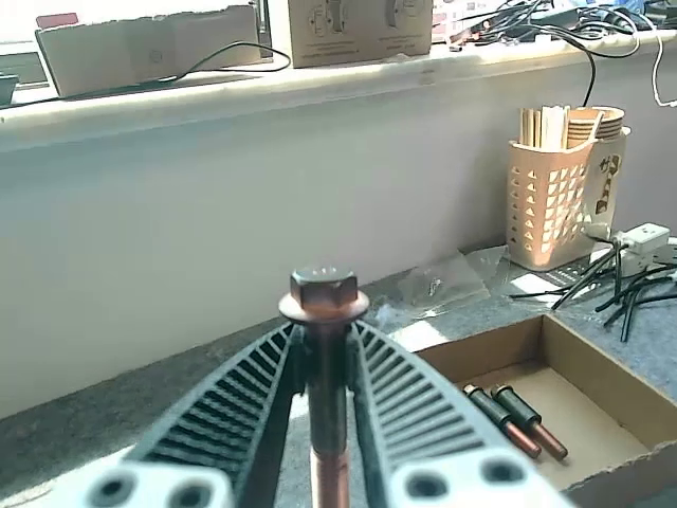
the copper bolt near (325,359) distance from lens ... 4 in
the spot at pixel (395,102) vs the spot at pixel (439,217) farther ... the spot at pixel (439,217)
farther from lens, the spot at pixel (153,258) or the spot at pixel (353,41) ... the spot at pixel (353,41)
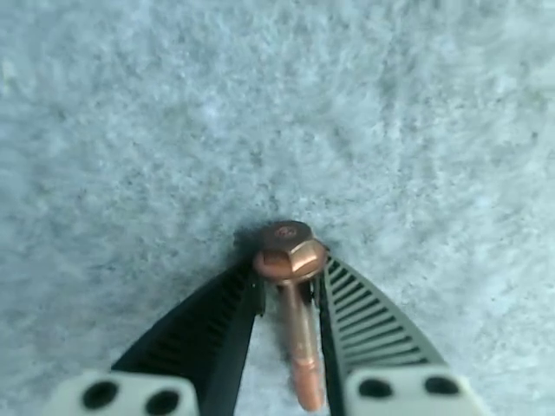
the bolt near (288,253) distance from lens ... 4 in
